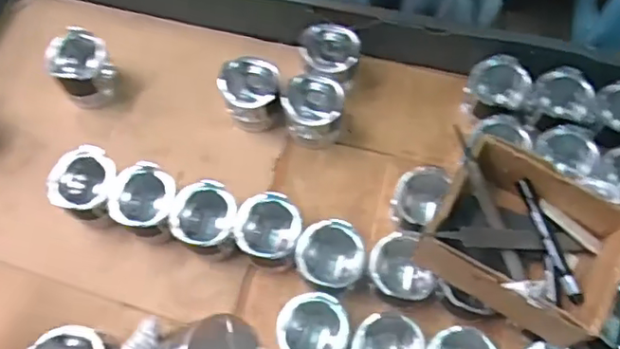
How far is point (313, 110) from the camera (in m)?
0.804
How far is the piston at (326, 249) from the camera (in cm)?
75.3
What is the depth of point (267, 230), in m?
0.724
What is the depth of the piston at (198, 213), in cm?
75.9
